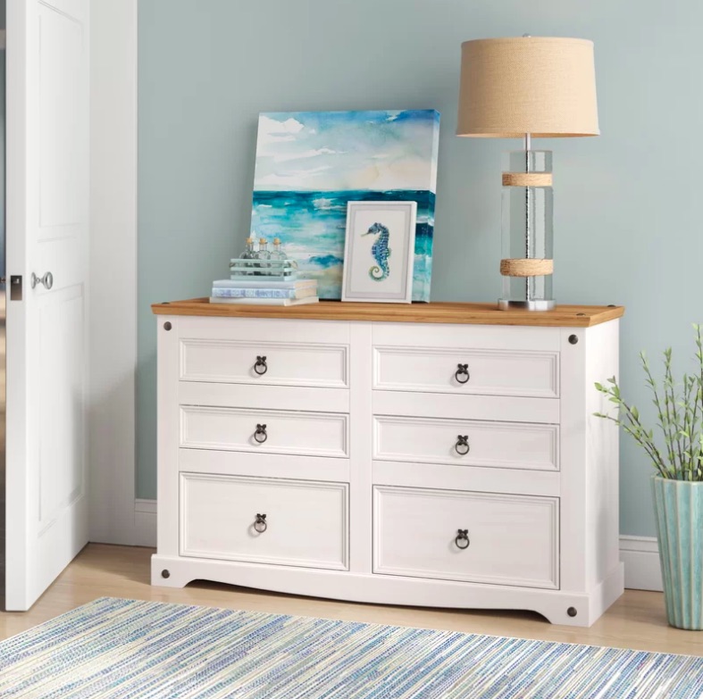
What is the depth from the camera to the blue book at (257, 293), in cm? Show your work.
Edges: (211, 292), (315, 293)
True size across the view ~ 30.8 cm
Size in pixels = sqrt((315 - 211)**2 + (293 - 292)**2) = 104 px
Focal length ~ 1080 px
Depth = focal length * true size / size in pixels = 1080 * 30.8 / 104 = 319.8 cm
